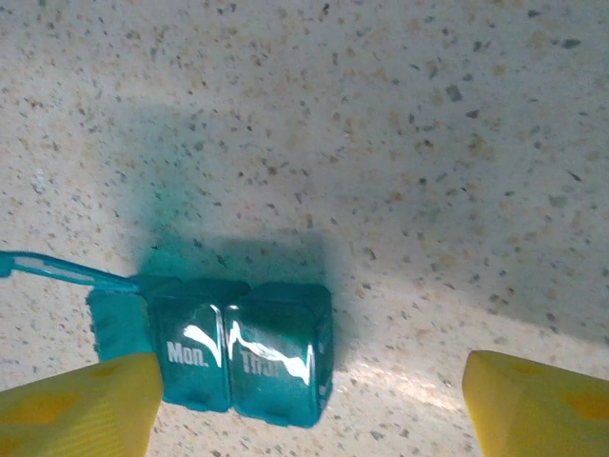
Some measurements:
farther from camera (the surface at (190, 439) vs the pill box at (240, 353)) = the surface at (190, 439)
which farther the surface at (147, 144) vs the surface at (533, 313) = the surface at (147, 144)
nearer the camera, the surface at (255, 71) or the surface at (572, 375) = the surface at (572, 375)
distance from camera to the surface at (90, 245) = 6.1 in
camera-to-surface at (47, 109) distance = 5.9 in
